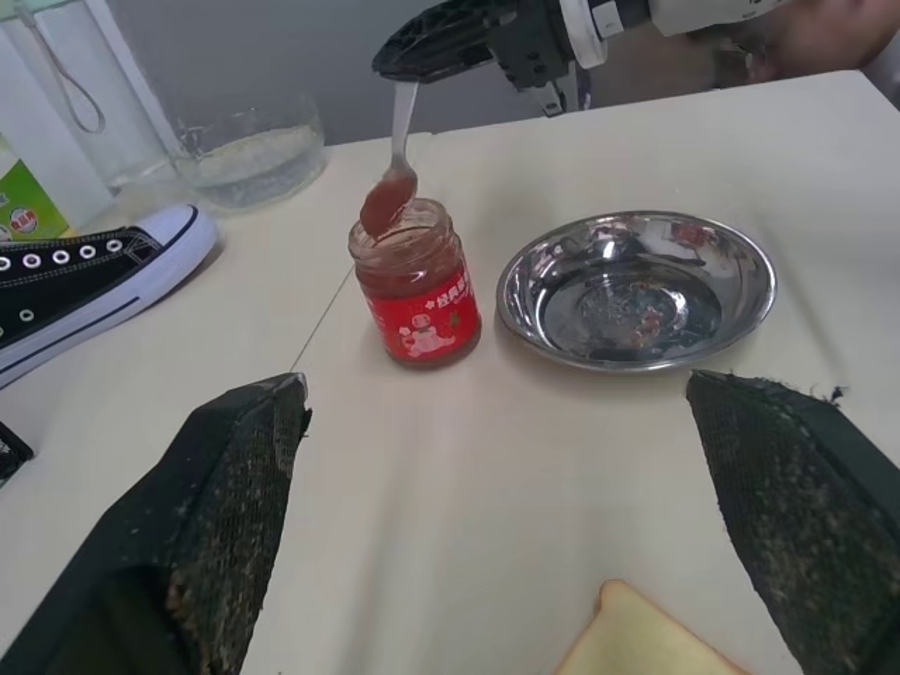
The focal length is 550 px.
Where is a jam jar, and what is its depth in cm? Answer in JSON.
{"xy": [411, 270], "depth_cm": 27.7}
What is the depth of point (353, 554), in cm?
23.9
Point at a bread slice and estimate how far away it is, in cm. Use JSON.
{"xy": [633, 639], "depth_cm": 17.6}
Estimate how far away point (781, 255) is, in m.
0.320
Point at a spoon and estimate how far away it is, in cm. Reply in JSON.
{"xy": [391, 196], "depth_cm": 27.3}
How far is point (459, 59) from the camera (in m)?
0.273
